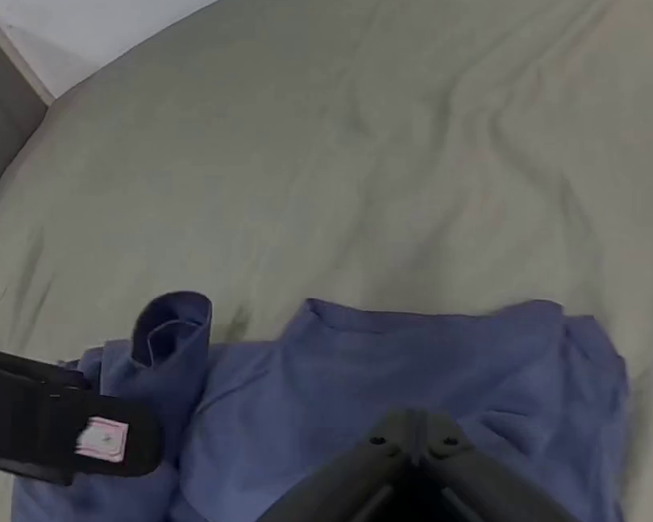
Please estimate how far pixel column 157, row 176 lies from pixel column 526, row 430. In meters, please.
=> The distance is about 0.477 meters.
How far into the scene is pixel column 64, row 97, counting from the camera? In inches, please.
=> 47.2 inches, roughly.
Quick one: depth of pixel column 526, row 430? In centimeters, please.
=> 17.3 centimeters or so.
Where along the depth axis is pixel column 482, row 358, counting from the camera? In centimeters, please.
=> It's roughly 20.7 centimeters from the lens.
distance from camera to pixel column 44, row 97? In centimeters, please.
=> 124.4 centimeters, roughly.
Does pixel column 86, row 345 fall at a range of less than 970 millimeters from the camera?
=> Yes
